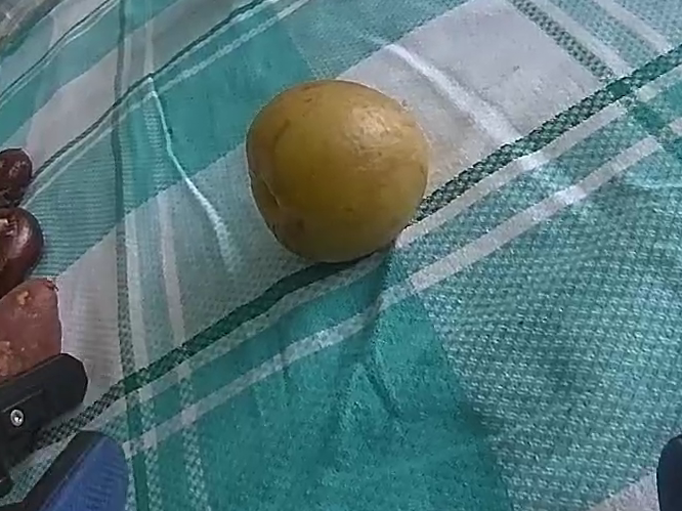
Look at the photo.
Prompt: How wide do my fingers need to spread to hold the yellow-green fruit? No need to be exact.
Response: 48 mm

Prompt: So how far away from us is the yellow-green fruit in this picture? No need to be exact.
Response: 150 mm

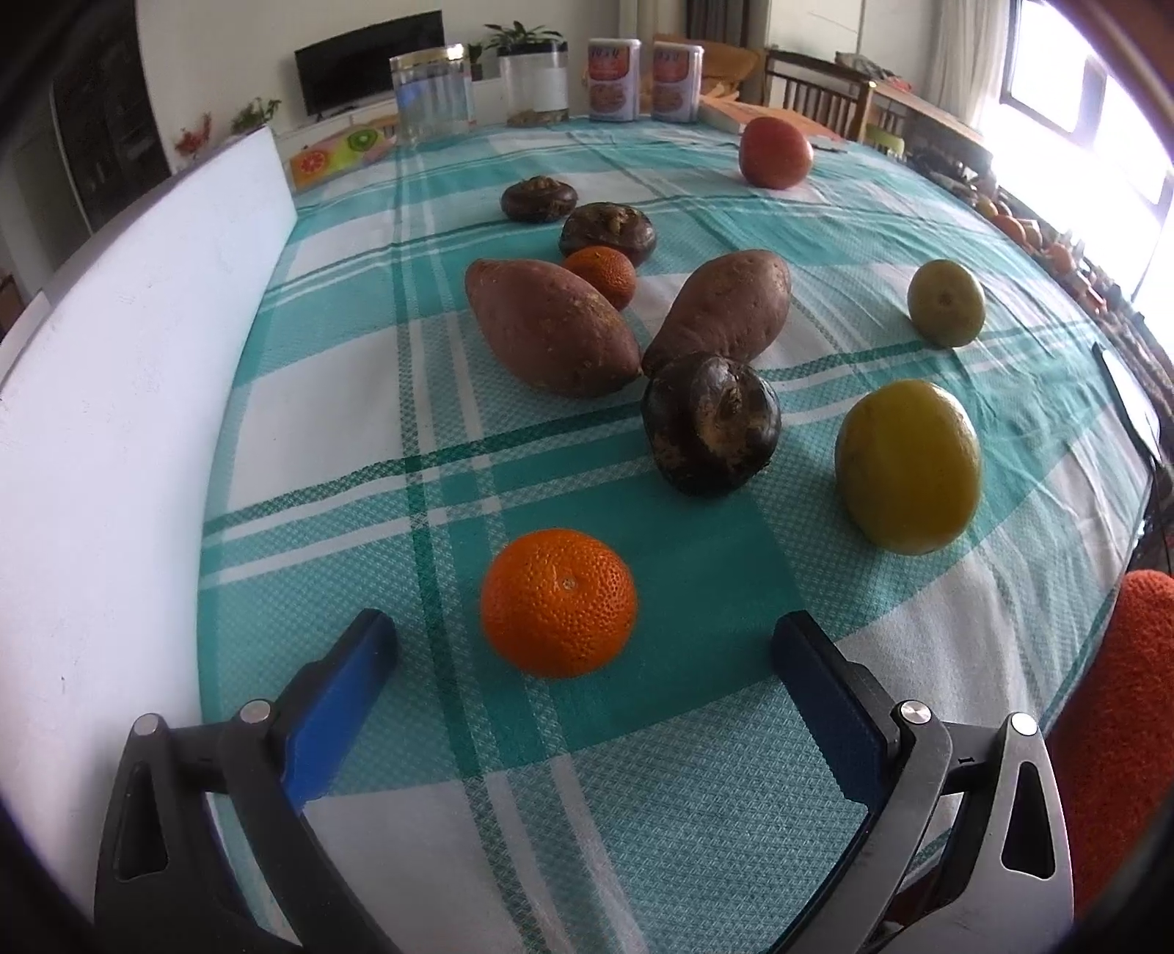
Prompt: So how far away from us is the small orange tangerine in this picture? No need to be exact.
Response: 90 mm

